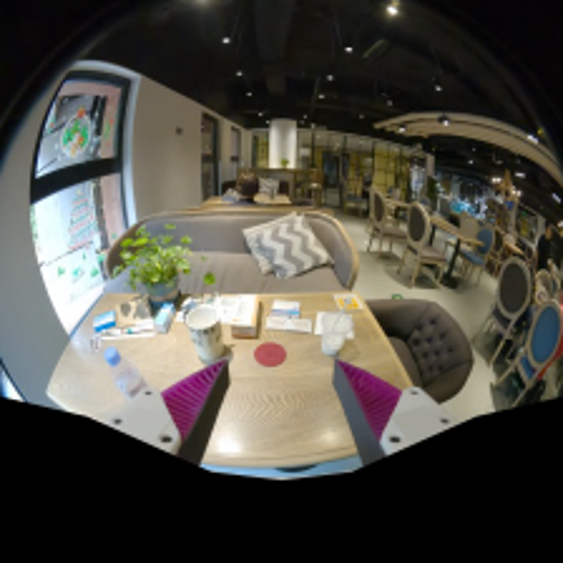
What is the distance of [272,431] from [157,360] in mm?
380

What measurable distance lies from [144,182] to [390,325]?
94.17 inches

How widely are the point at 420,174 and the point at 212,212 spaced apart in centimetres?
676.0

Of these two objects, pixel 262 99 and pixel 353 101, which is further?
pixel 262 99

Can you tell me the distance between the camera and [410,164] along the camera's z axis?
5.295 metres

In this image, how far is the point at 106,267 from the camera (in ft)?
3.862

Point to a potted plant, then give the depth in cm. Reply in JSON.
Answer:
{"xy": [157, 260], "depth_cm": 63.7}

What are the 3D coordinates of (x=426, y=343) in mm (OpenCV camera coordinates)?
(677, 297, 845)

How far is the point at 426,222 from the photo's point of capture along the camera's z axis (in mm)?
1942

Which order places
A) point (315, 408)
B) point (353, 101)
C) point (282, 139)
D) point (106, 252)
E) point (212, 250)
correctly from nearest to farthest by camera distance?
1. point (315, 408)
2. point (106, 252)
3. point (212, 250)
4. point (353, 101)
5. point (282, 139)

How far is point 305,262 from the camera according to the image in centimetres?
144.6

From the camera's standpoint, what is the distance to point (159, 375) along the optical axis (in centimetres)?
48.5

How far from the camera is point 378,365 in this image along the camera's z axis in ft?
1.836

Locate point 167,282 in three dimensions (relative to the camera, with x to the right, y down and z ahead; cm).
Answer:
(-40.3, 0.9, 69.0)

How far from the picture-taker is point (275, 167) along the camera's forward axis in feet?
15.509

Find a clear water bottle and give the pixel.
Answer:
(116, 370)

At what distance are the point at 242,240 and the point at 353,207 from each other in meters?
5.066

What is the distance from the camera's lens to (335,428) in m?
0.398

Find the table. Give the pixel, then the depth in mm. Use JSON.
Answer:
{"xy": [282, 403], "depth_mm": 460}

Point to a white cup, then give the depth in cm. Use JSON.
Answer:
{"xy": [333, 330], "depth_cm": 54.5}

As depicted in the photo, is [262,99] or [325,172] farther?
[325,172]
